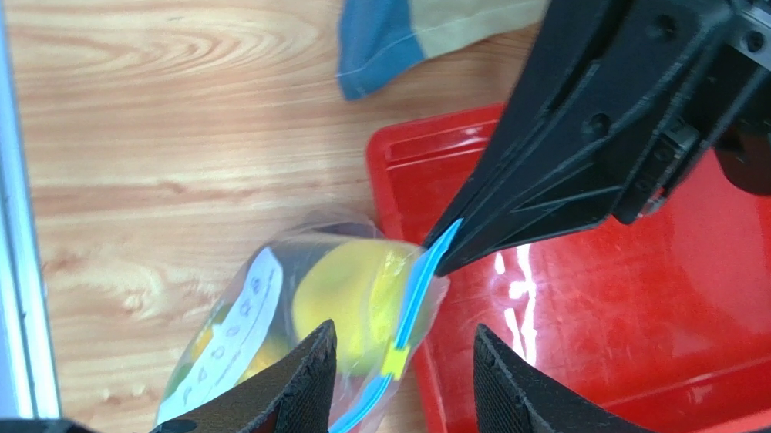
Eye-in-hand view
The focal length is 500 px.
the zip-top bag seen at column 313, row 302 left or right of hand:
left
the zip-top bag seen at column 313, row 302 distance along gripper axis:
0.07 meters
